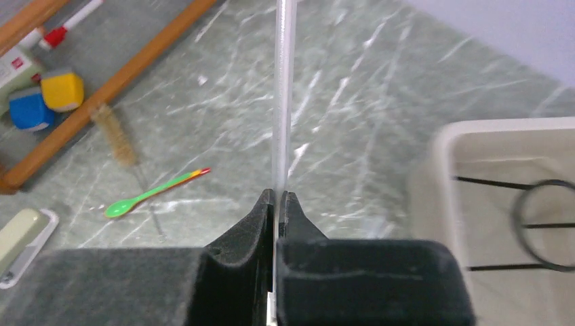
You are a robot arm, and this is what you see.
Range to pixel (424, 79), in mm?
Pixel (424, 79) sits about 427 mm away.

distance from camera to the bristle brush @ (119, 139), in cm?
Somewhere near 39.6 cm.

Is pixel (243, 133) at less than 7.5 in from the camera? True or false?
false

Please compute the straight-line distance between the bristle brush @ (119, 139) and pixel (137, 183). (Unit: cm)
Around 6.3 cm.

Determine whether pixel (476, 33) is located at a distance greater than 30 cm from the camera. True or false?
true

